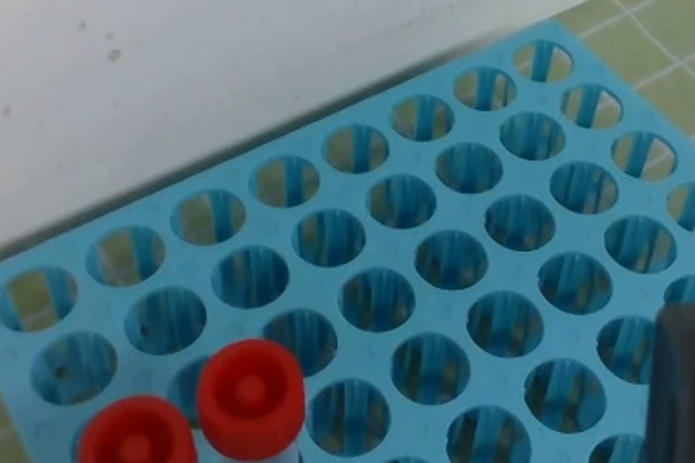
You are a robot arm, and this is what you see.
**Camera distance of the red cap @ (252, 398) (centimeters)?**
roughly 30.8 centimeters

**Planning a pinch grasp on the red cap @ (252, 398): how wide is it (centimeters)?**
roughly 2.8 centimeters

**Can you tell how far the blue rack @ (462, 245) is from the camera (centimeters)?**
roughly 42.6 centimeters

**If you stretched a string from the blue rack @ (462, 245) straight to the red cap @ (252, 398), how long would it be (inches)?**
roughly 5.3 inches

